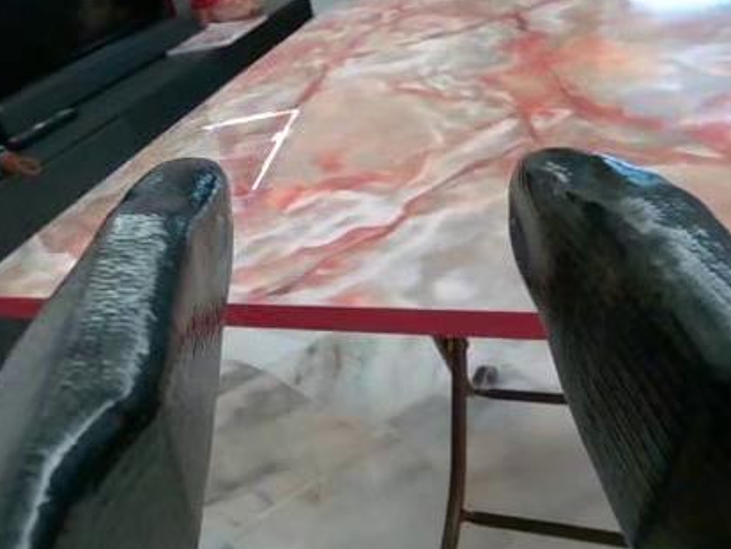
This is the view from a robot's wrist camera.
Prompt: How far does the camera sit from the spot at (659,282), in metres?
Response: 0.066

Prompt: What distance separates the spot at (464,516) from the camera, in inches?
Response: 38.0

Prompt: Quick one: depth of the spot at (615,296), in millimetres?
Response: 71

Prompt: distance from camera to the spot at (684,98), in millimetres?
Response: 544

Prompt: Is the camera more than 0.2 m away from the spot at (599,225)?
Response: Nope

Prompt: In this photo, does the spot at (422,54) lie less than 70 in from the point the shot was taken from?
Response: Yep

